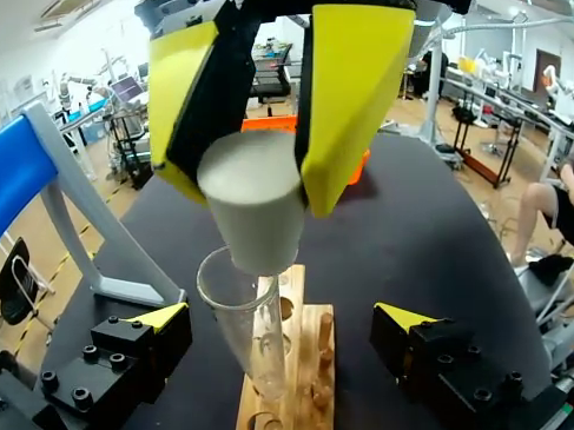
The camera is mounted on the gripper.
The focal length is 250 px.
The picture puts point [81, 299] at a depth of 0.271 m.
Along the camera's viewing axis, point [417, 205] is 0.393 m out.
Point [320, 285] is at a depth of 0.293 m.
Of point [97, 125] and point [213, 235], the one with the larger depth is point [97, 125].
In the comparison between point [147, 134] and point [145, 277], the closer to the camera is point [145, 277].
